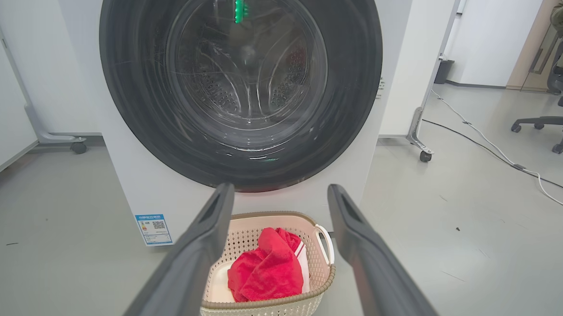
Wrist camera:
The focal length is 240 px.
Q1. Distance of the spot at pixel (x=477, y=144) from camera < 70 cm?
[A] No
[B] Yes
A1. A

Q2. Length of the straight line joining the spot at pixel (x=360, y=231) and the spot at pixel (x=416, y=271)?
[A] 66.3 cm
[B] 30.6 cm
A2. A

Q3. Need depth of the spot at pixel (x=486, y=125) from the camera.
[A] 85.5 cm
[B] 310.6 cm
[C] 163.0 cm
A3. C

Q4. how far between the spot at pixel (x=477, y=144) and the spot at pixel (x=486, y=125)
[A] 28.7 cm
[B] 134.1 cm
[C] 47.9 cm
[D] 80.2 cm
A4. C

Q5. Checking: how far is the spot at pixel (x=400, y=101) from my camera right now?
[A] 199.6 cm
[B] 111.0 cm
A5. B

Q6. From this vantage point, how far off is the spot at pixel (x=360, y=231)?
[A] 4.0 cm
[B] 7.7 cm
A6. B

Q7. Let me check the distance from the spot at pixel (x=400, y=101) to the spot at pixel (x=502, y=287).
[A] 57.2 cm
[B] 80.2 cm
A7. B

